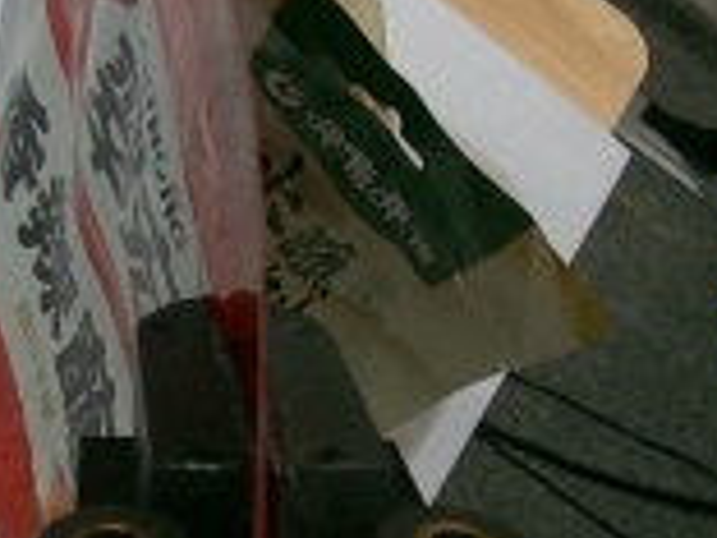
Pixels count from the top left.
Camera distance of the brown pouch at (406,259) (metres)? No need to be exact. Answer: 0.26 m
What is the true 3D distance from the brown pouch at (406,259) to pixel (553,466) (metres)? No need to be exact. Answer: 0.97 m
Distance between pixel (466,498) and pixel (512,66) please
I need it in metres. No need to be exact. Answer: 0.73 m
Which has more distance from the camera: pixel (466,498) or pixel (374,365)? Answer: Pixel (466,498)
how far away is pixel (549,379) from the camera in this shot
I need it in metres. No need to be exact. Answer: 1.22 m
